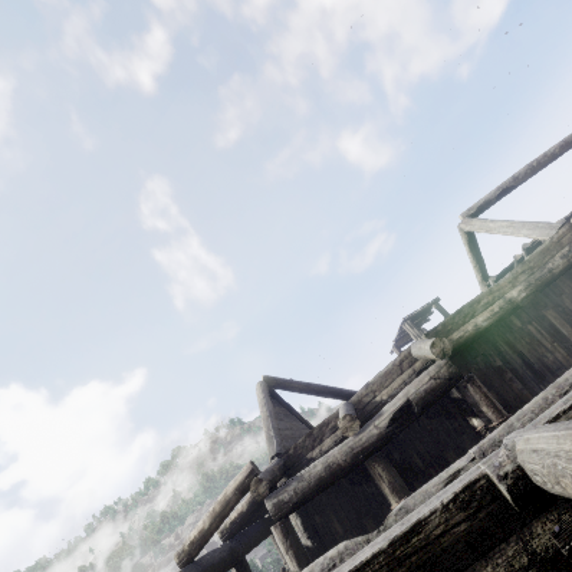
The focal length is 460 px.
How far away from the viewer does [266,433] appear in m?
12.7

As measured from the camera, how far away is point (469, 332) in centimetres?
1055

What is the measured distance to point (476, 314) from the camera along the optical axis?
35.4 ft

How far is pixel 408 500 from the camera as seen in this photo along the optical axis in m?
4.79

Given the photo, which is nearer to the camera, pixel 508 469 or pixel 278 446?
pixel 508 469

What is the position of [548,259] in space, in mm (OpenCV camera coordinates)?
(6148, -571, 10747)

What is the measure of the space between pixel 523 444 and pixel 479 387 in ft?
19.4

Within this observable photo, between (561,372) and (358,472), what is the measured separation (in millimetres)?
5047

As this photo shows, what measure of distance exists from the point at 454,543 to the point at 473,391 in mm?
5852

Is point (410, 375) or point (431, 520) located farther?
point (410, 375)

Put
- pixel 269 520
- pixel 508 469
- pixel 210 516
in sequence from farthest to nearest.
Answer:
1. pixel 269 520
2. pixel 210 516
3. pixel 508 469

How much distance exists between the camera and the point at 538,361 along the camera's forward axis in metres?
10.0

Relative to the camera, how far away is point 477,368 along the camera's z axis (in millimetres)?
10283

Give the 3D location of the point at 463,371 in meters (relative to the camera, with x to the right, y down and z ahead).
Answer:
(4.13, 2.02, 10.38)

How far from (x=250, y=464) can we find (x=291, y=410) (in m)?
8.50

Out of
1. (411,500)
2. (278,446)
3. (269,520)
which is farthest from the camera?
(269,520)

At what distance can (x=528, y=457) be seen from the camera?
2.56 metres

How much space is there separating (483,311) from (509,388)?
6.25 feet

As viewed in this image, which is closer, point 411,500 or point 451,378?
point 411,500

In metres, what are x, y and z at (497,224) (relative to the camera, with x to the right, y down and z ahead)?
(6.41, -1.76, 14.06)

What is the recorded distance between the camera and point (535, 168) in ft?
52.9

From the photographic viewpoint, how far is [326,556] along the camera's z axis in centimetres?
486

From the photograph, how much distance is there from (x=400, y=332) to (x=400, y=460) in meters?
17.2
